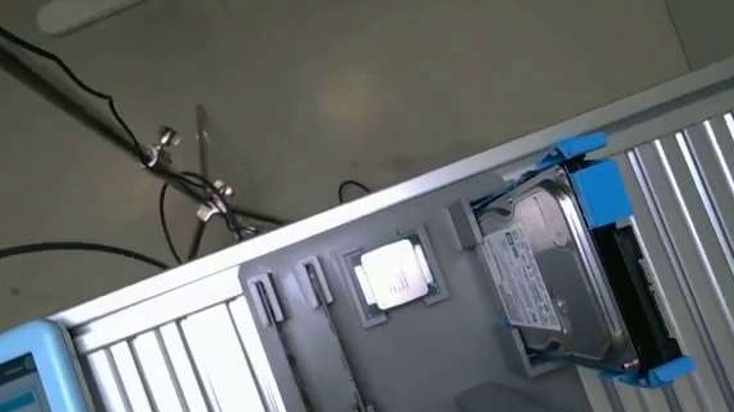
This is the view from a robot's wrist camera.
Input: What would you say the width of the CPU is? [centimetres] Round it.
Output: 5 centimeters.
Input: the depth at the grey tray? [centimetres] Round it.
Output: 36 centimeters.
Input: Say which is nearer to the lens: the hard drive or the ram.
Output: The hard drive.
